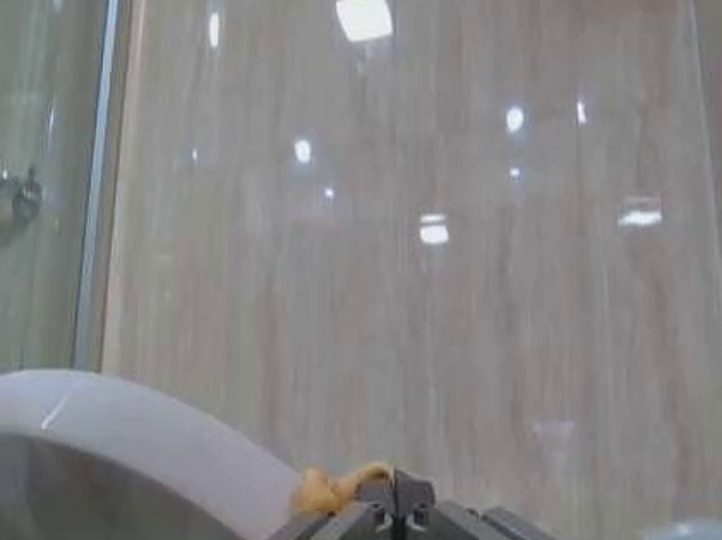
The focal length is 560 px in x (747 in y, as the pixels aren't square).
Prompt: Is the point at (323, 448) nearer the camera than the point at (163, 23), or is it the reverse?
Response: point at (323, 448)

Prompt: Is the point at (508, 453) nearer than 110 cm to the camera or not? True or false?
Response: true

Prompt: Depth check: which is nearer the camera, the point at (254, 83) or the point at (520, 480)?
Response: point at (520, 480)

